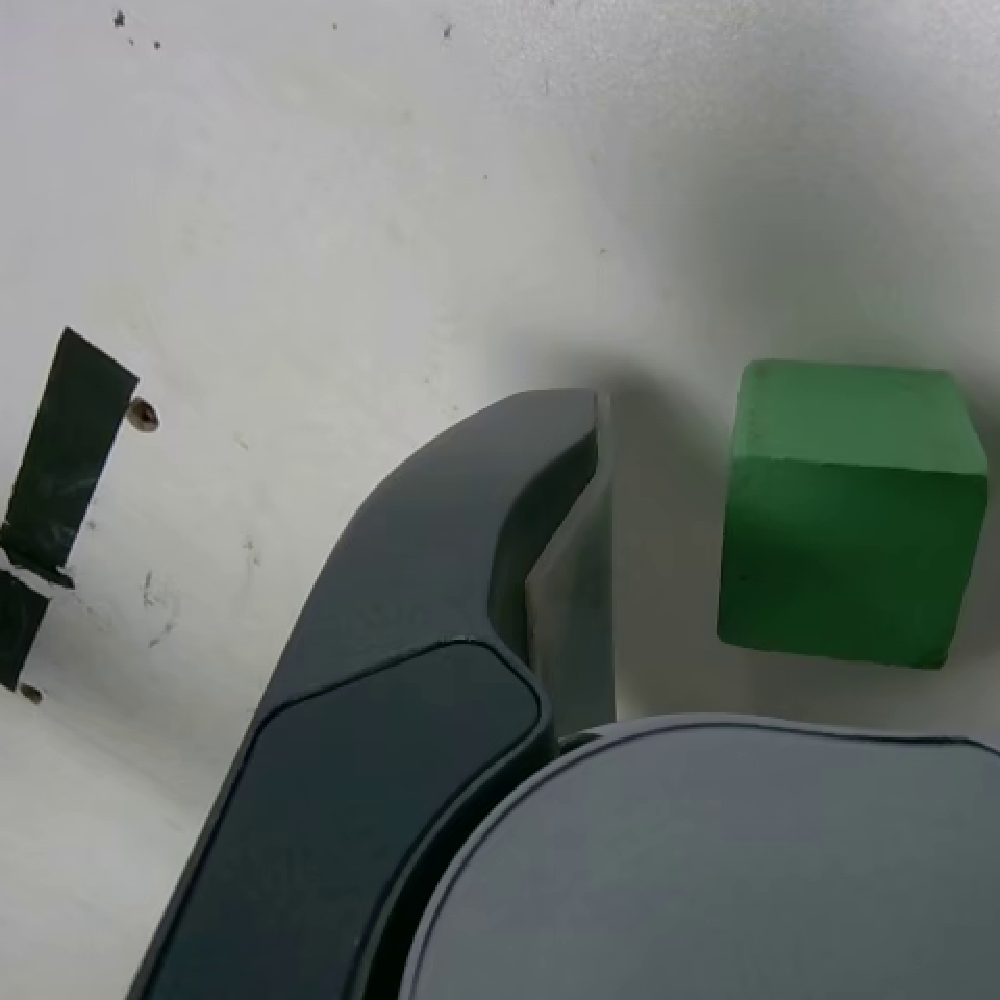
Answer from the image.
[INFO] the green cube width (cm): 3.7
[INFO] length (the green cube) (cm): 5.2
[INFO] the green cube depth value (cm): 12.0
